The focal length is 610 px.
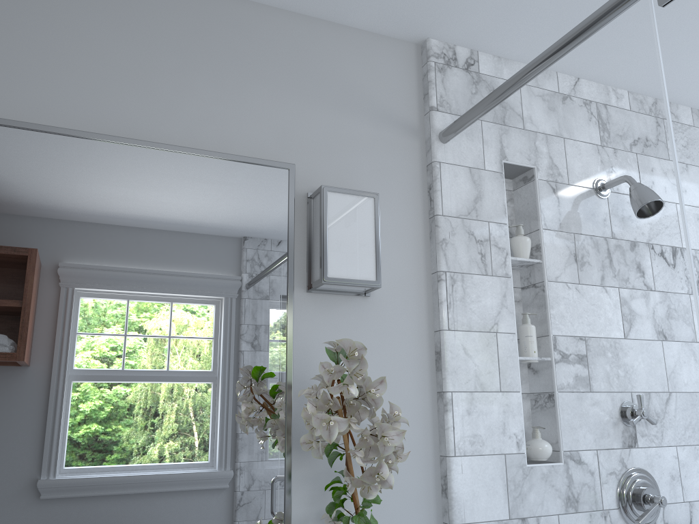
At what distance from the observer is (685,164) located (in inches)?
193

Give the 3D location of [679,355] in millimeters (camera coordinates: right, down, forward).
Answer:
(2277, 643, 4177)

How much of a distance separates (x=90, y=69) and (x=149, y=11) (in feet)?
0.75

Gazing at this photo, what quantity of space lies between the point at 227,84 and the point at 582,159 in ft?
14.1

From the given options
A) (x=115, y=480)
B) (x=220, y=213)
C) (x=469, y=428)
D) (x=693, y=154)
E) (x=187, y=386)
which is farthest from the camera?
(x=693, y=154)

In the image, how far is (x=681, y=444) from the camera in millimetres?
3818

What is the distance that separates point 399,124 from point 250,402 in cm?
90

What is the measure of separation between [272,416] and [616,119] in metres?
4.81

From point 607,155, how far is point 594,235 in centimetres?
77

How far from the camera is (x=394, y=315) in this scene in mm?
1617

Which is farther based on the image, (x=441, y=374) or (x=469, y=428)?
(x=469, y=428)

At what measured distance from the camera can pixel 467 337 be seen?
489cm

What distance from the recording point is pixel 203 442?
1326mm

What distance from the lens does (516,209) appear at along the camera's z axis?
5343 mm

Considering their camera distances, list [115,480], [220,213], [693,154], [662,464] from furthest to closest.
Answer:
1. [693,154]
2. [662,464]
3. [220,213]
4. [115,480]

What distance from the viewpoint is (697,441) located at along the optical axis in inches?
150

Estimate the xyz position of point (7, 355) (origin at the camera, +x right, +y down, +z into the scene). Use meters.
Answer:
(-0.68, 0.19, 1.21)

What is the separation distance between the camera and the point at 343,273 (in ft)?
4.87

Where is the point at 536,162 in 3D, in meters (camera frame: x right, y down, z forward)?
(1.64, -0.87, 5.33)

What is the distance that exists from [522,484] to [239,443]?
10.4 ft

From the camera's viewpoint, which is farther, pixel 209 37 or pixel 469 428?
pixel 469 428

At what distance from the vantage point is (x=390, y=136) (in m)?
1.74
